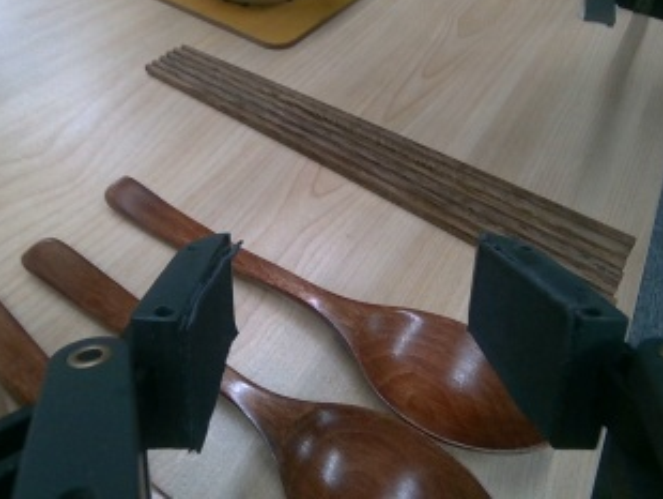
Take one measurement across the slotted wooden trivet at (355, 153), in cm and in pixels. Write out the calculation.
Real span ≈ 24.8 cm
Edges: (148, 64), (621, 269)
Span in the image = √((621 − 148)² + (269 − 64)²) = 516 px
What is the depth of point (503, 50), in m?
0.294
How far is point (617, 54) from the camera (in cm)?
29.9
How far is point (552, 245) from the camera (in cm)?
19.2
